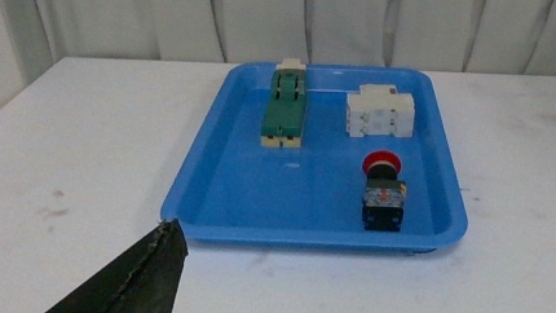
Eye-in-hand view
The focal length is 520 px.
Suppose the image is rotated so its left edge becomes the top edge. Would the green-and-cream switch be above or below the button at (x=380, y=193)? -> above
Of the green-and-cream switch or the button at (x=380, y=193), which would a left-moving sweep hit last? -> the green-and-cream switch
